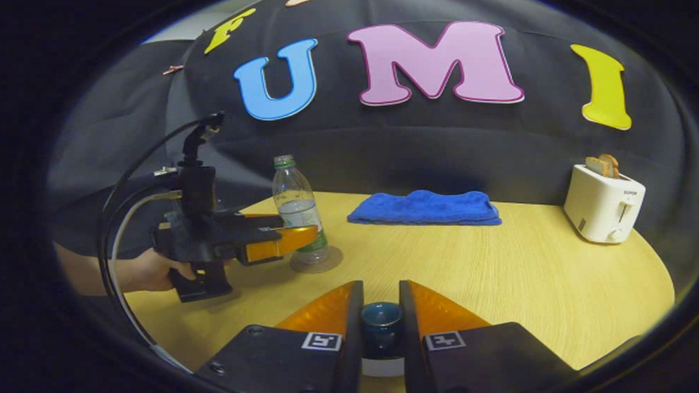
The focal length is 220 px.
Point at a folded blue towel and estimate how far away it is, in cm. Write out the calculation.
Position in the image: (426, 208)
Edge pixels: (356, 207), (496, 207)
Size in pixels = 496 − 356 = 140 px
Physical size ≈ 34.8 cm
Distance from the camera = focal length × physical size ÷ size in pixels = 220 × 34.8 ÷ 140 = 54.7 cm
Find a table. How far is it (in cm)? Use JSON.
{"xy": [527, 282], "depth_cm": 27.7}
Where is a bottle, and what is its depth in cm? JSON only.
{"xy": [298, 208], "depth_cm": 32.6}
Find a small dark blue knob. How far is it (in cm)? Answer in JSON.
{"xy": [380, 317], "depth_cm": 10.1}
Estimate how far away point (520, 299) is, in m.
0.248
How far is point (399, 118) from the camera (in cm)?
52.4
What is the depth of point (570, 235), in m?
0.362
